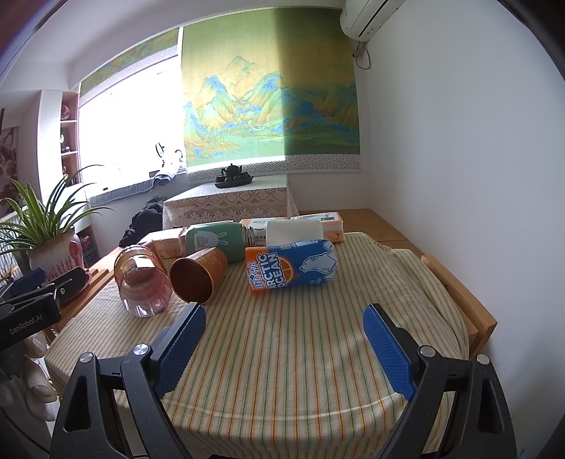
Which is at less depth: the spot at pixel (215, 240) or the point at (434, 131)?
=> The spot at pixel (215, 240)
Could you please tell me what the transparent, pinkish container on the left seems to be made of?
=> It seems to be made of clear glass or plastic.
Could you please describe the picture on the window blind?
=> It shows a landscape of blue and green mountains on a yellow-green background.
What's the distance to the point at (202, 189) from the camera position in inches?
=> 52.2 inches
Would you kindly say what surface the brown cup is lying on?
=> It is lying on a striped cloth that covers a wide, flat surface.
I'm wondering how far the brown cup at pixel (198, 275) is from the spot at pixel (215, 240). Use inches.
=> 3.1 inches
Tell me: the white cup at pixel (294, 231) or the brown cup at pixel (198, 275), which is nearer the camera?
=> The brown cup
